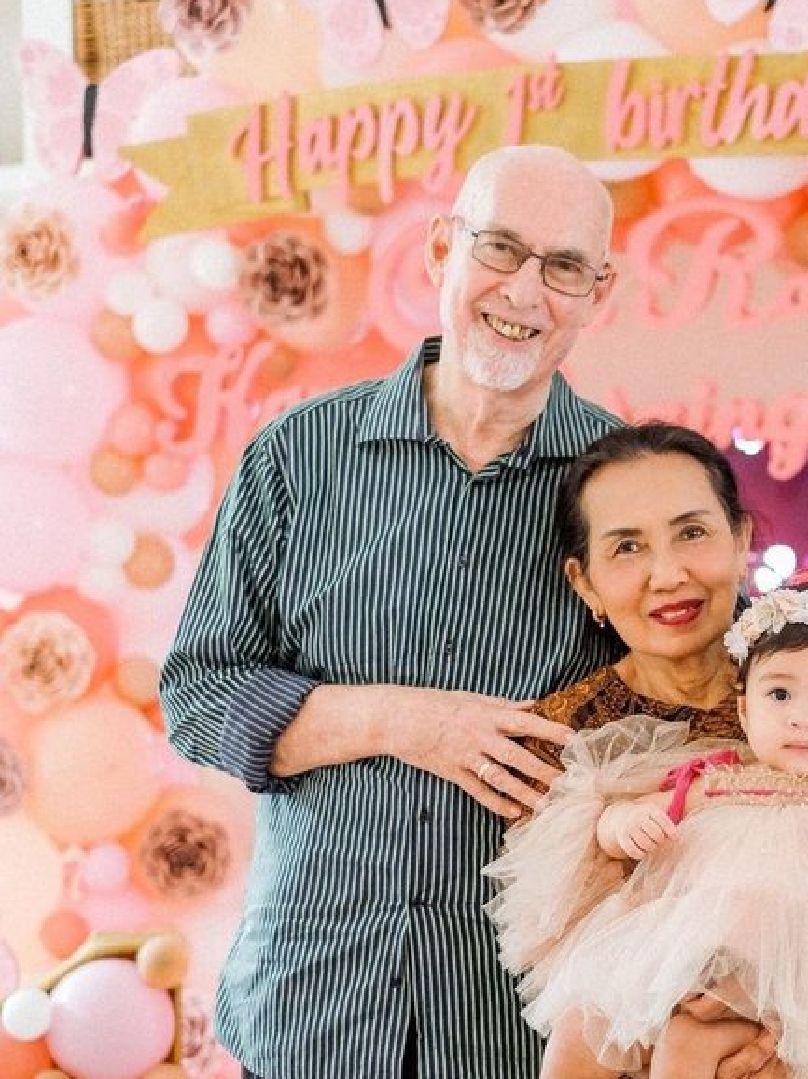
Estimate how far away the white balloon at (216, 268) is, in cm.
313.1
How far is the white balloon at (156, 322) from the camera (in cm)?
318.0
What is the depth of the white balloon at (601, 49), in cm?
291.0
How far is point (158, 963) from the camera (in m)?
2.631
